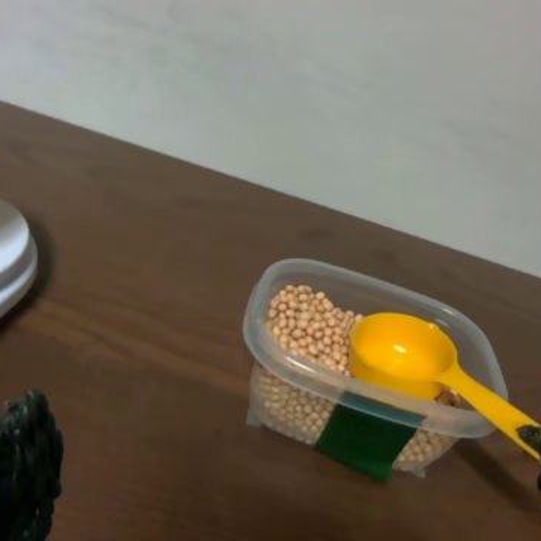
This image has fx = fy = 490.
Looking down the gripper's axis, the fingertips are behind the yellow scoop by 19.0 cm.
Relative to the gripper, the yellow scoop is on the right.
